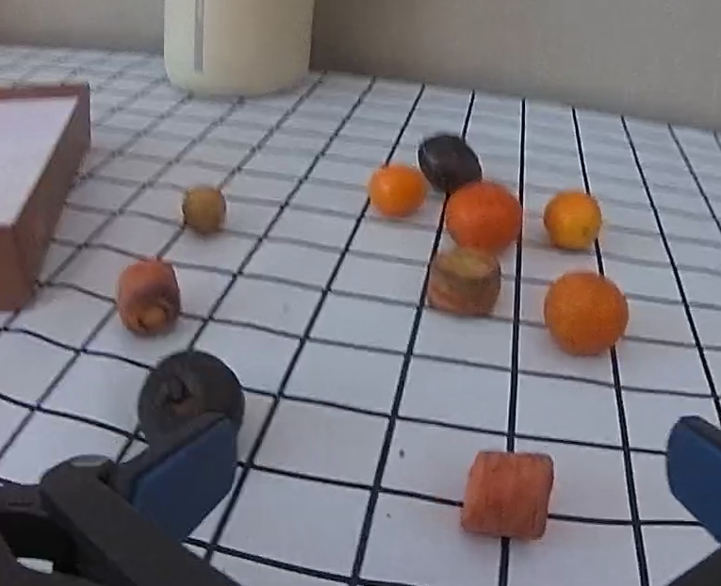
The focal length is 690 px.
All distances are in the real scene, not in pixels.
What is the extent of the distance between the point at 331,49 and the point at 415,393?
47.7 centimetres

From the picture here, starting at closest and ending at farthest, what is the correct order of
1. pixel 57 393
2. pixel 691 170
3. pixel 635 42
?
pixel 57 393
pixel 691 170
pixel 635 42

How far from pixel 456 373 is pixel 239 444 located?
9.9cm

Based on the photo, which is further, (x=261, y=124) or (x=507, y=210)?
(x=261, y=124)

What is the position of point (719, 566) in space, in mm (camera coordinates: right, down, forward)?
(37, 30, 63)

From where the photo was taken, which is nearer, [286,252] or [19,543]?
[19,543]

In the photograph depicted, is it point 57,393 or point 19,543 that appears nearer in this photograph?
point 19,543

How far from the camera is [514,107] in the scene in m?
0.610

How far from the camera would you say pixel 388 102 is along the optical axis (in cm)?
59.8

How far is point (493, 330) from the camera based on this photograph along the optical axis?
13.00 inches

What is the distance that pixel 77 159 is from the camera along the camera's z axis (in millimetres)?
443

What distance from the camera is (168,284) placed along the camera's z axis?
0.304m

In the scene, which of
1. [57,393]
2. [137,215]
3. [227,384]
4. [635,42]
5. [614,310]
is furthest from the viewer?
[635,42]

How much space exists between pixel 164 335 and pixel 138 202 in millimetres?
138

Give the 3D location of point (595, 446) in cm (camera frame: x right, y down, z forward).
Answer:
(9.2, 6.2, 26.6)

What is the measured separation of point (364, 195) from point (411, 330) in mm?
141

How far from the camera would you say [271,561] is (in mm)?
217

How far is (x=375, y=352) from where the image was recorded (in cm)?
31.1

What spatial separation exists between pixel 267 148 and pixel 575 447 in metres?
0.323

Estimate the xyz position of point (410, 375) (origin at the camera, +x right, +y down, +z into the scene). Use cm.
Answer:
(2.1, 3.5, 30.0)

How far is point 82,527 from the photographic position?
7.5 cm

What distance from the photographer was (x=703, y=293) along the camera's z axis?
0.367 meters

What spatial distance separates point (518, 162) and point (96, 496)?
18.24 inches
